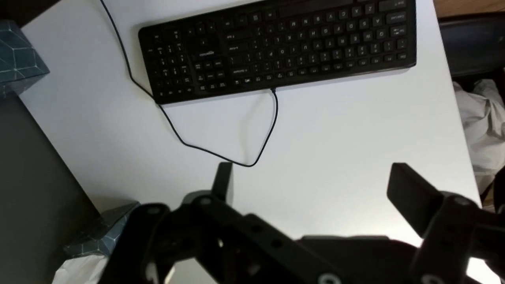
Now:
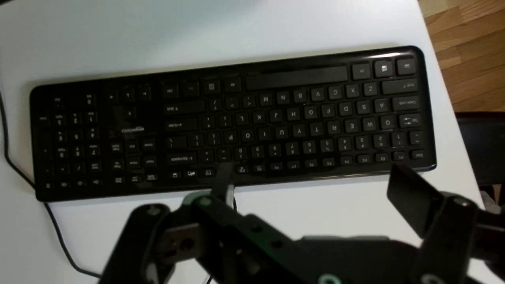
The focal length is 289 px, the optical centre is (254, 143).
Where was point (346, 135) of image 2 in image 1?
[351, 46]
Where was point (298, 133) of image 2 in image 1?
[317, 47]
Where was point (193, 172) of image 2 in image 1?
[248, 80]
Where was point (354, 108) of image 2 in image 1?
[357, 24]
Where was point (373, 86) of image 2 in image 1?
[372, 6]
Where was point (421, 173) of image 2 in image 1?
[407, 69]
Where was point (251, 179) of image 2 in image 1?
[285, 81]
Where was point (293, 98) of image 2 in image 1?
[313, 20]
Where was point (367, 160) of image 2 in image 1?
[365, 63]
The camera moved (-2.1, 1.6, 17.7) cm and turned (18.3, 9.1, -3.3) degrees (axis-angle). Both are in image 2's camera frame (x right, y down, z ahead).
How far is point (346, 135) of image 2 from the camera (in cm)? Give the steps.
Match in image 1: (351, 46)
Lens distortion: small
With the camera's turn undone = (351, 46) rotated by (-18.3, -9.1, 3.3) degrees = (301, 148)
Shift in x = 301 - 346 = -45 px
Pixels from centre = 301 - 254 = 47 px
Depth = (focal length * move right - pixels from centre * move ahead) / shift = (289 * (-2.1) - 47 * 17.7) / (-45) = (-606.9 - 831.9) / (-45) = -1438.8 / (-45) = 32.0 cm
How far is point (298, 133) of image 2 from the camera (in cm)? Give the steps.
Match in image 1: (317, 47)
Lens distortion: small
With the camera's turn undone = (317, 47) rotated by (-18.3, -9.1, 3.3) degrees = (270, 146)
Shift in x = 270 - 298 = -28 px
Pixels from centre = 270 - 254 = 16 px
Depth = (focal length * move right - pixels from centre * move ahead) / shift = (289 * (-2.1) - 16 * 17.7) / (-28) = (-606.9 - 283.2) / (-28) = -890.1 / (-28) = 31.8 cm
